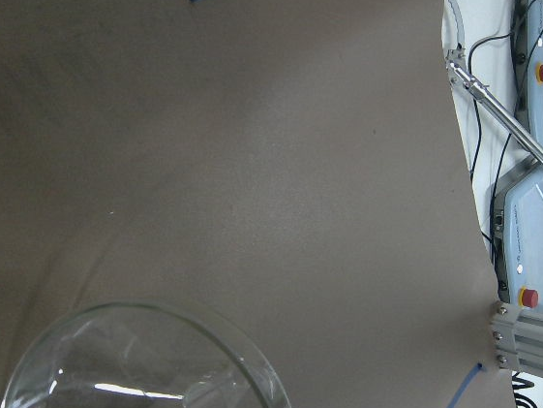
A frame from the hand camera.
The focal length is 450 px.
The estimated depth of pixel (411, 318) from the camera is 0.361 meters.
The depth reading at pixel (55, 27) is 0.179 meters.
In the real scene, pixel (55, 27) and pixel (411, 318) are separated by 0.314 meters, point to point.
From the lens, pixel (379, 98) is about 0.319 meters away.
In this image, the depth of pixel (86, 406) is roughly 0.195 meters.
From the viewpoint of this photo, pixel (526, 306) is 0.694 meters away.
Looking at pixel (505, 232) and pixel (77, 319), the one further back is pixel (505, 232).
